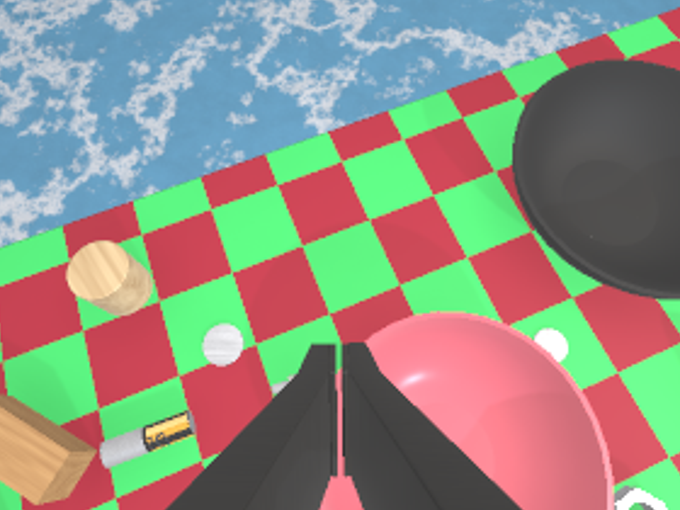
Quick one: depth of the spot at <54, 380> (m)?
0.328 m
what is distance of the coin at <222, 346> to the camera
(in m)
0.333 m
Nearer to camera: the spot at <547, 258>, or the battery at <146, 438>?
the battery at <146, 438>
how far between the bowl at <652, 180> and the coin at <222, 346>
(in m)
0.313 m
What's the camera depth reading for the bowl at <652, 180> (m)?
0.366 m
